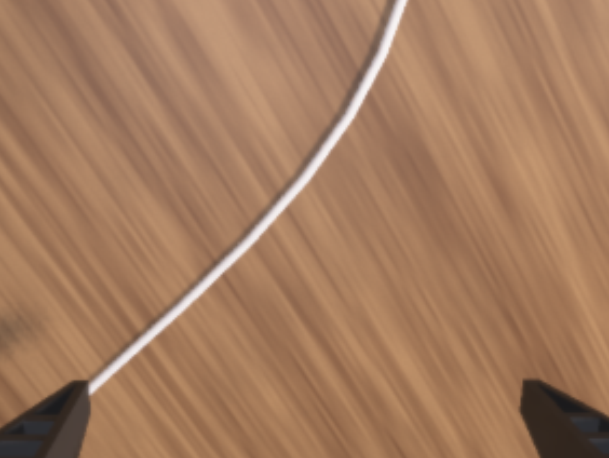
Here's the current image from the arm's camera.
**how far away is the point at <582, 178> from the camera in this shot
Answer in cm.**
26.7 centimeters

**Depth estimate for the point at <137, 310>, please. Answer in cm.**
26.6 centimeters

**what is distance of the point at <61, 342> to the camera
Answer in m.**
0.267 meters

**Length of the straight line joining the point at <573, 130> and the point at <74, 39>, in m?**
0.157 meters

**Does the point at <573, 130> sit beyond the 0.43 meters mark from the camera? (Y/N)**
N

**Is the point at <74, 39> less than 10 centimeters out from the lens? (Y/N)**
N

